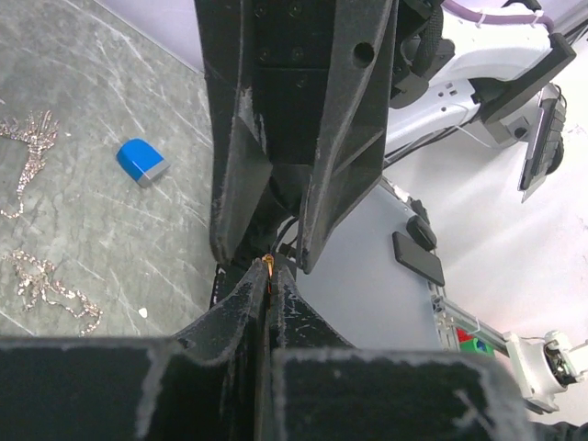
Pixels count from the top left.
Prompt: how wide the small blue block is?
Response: Approximately 5.6cm.

